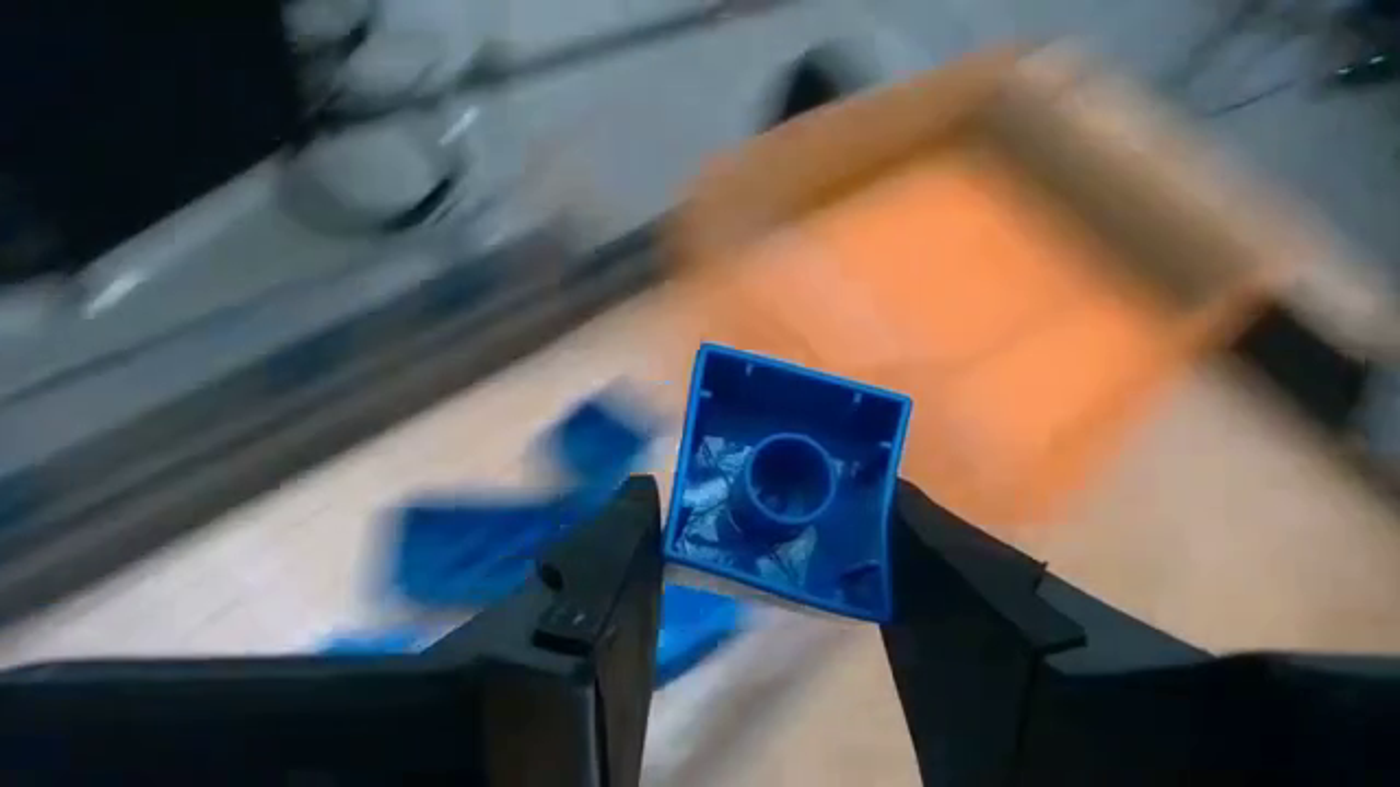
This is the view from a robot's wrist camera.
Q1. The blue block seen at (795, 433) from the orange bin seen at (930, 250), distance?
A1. ~303 millimetres.

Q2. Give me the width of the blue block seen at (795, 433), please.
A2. ~29 millimetres.

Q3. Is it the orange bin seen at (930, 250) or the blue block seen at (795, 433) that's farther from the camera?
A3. The orange bin.

